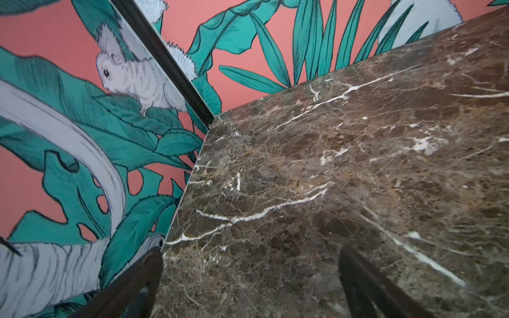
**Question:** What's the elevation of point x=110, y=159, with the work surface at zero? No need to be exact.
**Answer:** 13 centimeters

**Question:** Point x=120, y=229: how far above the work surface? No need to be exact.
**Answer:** 5 centimeters

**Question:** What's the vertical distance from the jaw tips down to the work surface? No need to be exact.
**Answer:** 13 centimeters

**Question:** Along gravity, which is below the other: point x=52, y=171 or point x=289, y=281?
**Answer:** point x=289, y=281

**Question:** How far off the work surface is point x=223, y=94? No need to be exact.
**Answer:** 3 centimeters

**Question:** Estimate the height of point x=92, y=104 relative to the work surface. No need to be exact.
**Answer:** 21 centimeters

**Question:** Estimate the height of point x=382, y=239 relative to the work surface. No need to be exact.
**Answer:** 0 centimeters

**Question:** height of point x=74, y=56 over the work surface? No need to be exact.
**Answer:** 27 centimeters

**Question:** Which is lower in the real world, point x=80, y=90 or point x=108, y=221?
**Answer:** point x=108, y=221

